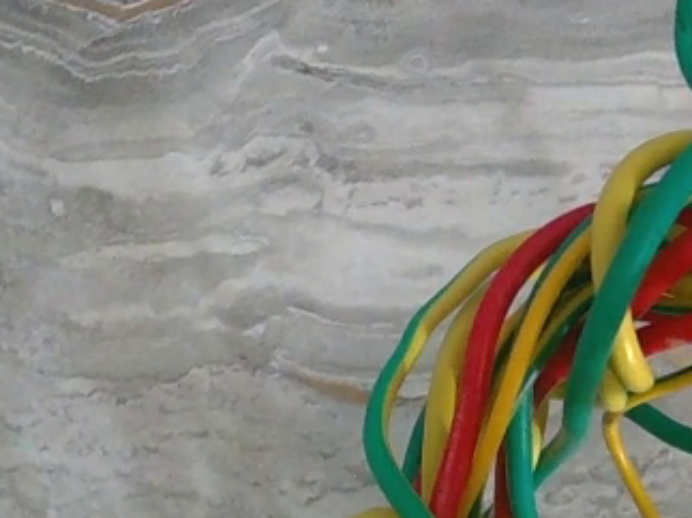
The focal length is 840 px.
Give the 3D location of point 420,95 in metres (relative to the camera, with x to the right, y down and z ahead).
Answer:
(0.014, -0.029, 0.150)

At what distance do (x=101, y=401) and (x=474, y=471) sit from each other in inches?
3.16

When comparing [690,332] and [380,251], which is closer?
[690,332]

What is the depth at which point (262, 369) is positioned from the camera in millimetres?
143

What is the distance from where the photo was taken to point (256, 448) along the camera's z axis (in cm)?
14.1

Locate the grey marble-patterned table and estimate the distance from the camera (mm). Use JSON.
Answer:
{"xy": [58, 170], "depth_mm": 148}

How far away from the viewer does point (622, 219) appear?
0.078m

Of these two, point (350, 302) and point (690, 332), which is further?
point (350, 302)

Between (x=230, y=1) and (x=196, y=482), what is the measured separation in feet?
0.275

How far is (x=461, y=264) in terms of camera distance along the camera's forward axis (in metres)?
0.145

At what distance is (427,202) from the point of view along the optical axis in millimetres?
147

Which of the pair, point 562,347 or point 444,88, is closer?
point 562,347

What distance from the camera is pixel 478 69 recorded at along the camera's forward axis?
0.495 ft

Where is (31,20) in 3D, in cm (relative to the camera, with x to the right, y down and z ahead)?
(-5.5, -4.2, 15.2)

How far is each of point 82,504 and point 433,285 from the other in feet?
0.221

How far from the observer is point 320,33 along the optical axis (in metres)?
0.152

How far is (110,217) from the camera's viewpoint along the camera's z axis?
147 millimetres
